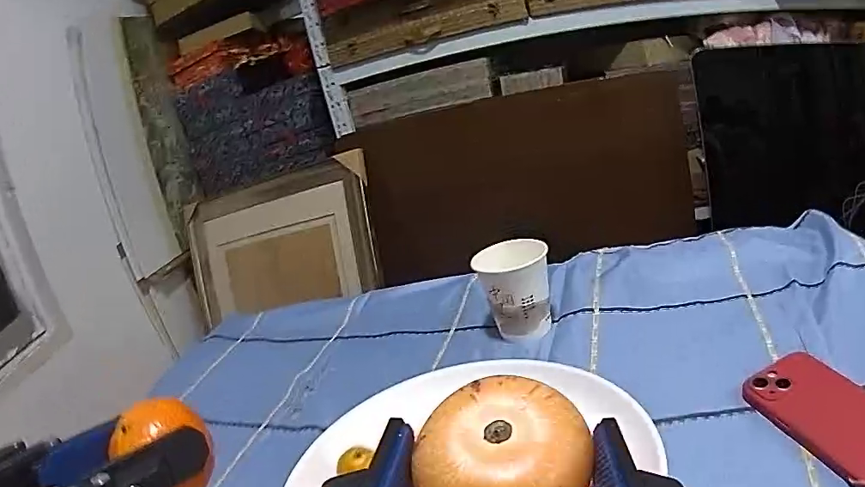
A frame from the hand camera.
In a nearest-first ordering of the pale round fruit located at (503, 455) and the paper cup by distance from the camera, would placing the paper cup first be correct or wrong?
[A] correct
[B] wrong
[B] wrong
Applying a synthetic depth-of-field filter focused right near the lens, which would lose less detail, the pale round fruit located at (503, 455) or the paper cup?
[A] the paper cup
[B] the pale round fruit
[B] the pale round fruit
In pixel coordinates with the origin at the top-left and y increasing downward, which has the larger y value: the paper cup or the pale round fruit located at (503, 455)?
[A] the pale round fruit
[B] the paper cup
[A] the pale round fruit
